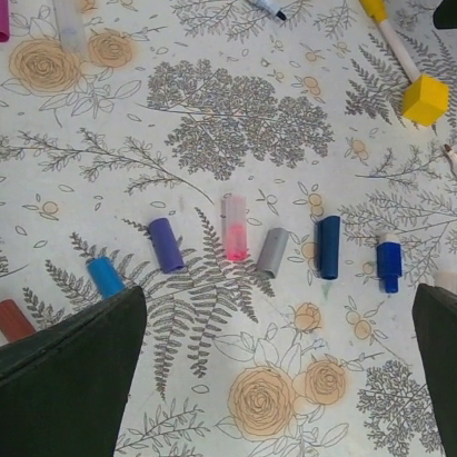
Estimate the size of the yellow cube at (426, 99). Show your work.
Actual span ~ 3.4 cm
Endpoints: (416, 121), (436, 80)
Span in pixels = sqrt((436 - 416)**2 + (121 - 80)**2) = 46 px
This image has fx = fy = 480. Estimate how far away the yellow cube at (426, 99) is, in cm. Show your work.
Depth = focal length * actual span / span in pixels = 480 * 3.4 / 46 = 35.5 cm
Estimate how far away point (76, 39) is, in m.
0.295
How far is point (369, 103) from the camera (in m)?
0.374
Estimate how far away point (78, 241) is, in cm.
26.2
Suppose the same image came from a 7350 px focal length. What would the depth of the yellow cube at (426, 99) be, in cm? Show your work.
Depth = focal length * actual span / span in pixels = 7350 * 3.4 / 46 = 543.3 cm
